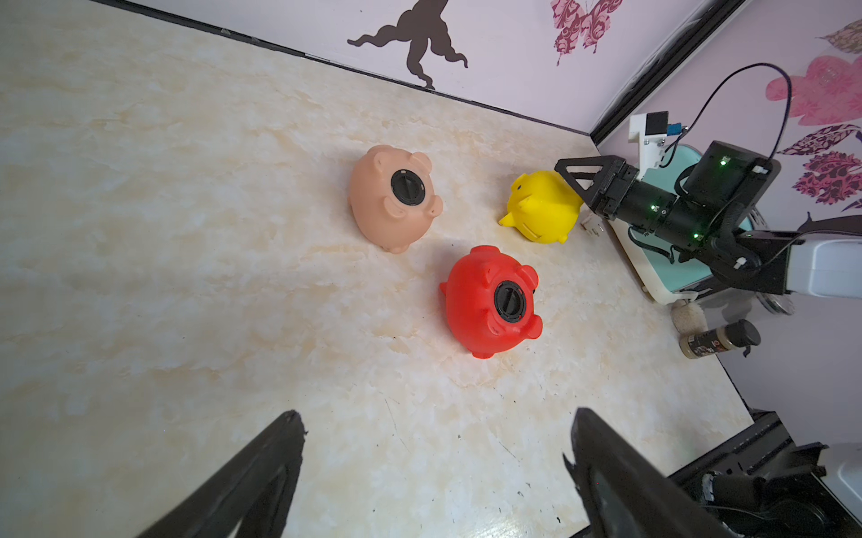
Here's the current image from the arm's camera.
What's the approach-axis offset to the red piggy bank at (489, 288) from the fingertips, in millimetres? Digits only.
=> 209
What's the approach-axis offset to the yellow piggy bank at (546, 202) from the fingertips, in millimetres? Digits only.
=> 374
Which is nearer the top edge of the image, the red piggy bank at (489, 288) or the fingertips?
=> the red piggy bank at (489, 288)
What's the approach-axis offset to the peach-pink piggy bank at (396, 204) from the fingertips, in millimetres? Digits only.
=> 257
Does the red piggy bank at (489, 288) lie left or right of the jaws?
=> right
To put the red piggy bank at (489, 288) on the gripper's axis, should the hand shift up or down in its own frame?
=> down
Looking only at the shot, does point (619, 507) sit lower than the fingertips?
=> yes
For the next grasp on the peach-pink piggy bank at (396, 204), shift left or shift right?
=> left
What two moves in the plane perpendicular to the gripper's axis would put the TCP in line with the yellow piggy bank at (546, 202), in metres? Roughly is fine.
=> 0.17 right; 0.05 down
